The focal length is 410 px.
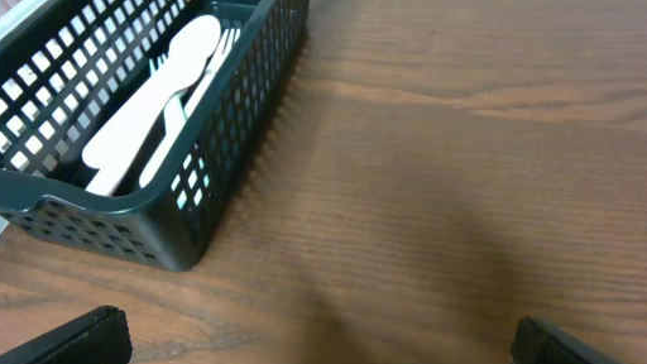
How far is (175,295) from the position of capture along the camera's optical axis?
21.5 cm

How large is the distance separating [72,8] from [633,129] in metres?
0.377

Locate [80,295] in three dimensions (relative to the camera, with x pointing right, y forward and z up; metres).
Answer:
(-0.131, 0.216, -0.061)

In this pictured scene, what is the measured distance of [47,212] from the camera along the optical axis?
0.172m

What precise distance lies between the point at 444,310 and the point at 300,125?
156 mm

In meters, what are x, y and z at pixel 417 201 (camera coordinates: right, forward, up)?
(0.057, 0.251, -0.012)

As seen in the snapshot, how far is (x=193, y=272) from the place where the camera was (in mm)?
224

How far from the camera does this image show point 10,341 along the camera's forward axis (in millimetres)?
201

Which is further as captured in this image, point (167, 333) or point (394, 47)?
point (394, 47)

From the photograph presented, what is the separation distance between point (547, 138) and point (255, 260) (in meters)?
0.212

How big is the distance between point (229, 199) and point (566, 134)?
232mm

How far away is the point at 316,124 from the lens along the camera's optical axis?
29.3 centimetres

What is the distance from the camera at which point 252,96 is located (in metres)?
0.243

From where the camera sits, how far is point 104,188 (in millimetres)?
248

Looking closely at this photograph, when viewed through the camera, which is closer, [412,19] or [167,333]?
[167,333]

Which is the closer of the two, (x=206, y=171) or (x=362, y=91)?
(x=206, y=171)

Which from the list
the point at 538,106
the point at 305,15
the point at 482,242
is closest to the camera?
the point at 482,242

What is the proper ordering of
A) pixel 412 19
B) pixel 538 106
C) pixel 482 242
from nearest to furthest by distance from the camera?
1. pixel 482 242
2. pixel 538 106
3. pixel 412 19

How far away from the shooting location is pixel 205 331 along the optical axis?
203 millimetres

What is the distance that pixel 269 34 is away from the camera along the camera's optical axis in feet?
0.807

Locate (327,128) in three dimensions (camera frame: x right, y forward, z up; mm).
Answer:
(3, 290, 38)

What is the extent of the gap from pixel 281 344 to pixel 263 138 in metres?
0.141

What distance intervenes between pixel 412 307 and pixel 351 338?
0.035 meters
